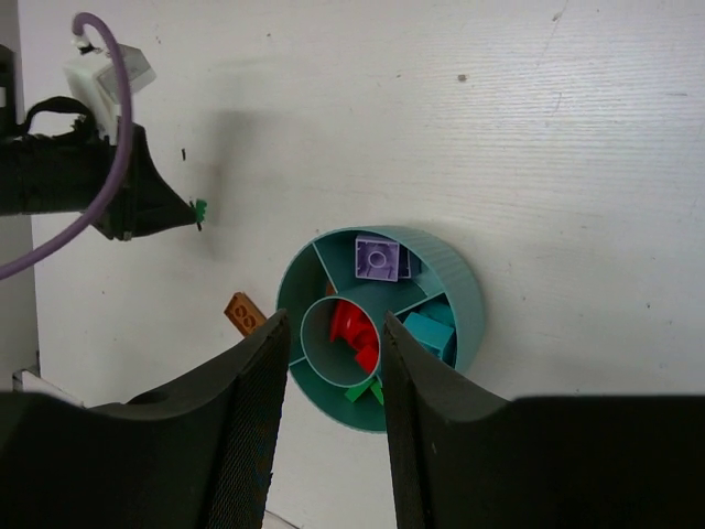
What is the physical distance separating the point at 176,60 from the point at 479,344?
45.7 cm

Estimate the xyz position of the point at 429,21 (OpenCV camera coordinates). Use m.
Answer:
(0.062, -0.203, 0.348)

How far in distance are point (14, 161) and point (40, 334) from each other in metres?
0.573

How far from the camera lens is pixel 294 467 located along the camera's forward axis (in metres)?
0.483

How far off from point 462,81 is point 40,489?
1.204 feet

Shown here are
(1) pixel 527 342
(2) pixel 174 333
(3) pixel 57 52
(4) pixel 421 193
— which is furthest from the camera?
(3) pixel 57 52

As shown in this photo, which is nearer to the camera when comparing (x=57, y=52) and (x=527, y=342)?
(x=527, y=342)

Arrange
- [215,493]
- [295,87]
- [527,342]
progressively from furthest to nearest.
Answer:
[295,87] → [527,342] → [215,493]

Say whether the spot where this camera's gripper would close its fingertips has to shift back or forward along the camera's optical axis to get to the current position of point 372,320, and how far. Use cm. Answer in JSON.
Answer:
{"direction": "forward", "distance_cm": 12.3}

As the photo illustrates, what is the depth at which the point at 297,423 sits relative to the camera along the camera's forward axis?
0.472 metres

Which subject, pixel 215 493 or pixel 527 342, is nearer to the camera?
pixel 215 493

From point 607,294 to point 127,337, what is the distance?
59.8 cm

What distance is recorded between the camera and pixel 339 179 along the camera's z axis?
0.408 m

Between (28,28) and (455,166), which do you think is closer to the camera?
(455,166)

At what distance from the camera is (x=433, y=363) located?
9.7 centimetres

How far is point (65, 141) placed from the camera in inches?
13.21

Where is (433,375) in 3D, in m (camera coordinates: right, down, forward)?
(0.017, 0.022, 0.090)

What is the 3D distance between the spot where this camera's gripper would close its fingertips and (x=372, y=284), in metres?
0.175

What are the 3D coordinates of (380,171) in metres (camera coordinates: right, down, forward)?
(0.025, -0.089, 0.386)

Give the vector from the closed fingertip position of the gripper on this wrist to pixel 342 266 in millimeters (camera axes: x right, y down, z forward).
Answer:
(-2, -20, 177)

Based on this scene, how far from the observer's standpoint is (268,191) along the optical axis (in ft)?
1.484

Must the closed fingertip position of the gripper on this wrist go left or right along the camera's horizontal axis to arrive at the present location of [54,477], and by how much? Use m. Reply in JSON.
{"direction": "left", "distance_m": 0.020}

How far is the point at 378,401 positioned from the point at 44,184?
306 millimetres

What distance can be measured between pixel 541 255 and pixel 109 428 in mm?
332

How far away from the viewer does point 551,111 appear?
1.025ft

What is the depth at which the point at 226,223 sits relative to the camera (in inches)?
19.23

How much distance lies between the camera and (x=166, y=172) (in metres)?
0.528
